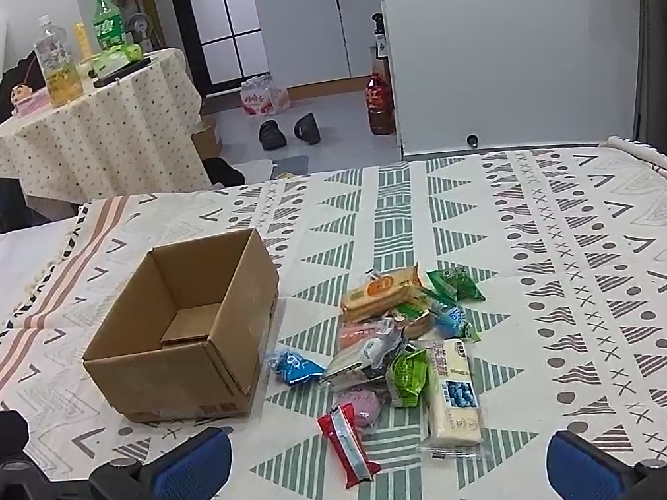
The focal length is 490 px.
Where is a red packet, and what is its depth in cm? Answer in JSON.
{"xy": [338, 422], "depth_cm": 40.7}
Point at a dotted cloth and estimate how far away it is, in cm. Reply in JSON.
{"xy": [122, 139], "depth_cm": 96.0}
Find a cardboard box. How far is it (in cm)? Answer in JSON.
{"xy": [184, 347], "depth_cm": 38.8}
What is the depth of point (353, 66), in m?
2.657
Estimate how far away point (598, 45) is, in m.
1.458
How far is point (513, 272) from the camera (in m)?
0.578
